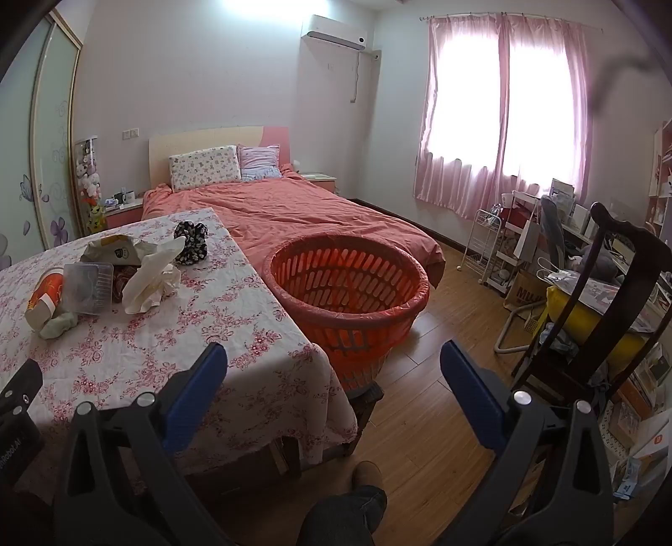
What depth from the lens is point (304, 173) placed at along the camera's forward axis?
2.93 m

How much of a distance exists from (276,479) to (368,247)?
80.6cm

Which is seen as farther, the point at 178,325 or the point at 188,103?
the point at 188,103

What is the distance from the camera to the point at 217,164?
6.761ft

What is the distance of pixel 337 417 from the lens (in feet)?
1.00

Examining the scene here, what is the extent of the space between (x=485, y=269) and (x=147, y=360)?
219.9 centimetres

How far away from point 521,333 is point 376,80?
10.751ft

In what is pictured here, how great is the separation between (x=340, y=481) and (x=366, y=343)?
0.69 m

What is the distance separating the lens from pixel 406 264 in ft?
1.58

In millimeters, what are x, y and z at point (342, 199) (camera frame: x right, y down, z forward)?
(55, -556, 1863)

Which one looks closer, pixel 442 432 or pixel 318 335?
pixel 318 335

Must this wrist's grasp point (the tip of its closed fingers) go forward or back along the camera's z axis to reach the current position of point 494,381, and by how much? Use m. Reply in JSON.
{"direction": "back", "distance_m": 0.058}

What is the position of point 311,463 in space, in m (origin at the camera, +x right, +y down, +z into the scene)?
(-0.034, 0.271, 0.298)

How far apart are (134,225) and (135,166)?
207.7cm

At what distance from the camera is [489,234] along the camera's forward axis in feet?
6.68

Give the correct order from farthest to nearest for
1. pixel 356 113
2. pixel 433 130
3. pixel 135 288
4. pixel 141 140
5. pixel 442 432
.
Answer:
pixel 356 113 > pixel 433 130 > pixel 141 140 > pixel 442 432 > pixel 135 288

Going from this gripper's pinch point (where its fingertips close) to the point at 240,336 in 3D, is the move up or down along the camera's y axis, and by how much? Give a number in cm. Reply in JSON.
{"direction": "down", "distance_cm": 3.0}

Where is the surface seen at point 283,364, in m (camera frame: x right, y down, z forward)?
(-0.050, 0.088, 0.241)

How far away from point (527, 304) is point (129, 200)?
3.41 meters

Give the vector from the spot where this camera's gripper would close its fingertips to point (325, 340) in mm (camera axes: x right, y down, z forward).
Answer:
(-13, 50, 204)

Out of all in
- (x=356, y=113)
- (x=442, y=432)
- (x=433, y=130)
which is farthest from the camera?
(x=356, y=113)

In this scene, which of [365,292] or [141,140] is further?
[141,140]

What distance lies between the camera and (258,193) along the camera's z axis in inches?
73.61

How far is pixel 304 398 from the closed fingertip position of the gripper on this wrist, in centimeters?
18.7

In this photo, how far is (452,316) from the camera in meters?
1.51

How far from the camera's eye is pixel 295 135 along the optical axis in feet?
8.66

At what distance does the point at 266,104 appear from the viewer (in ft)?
7.43
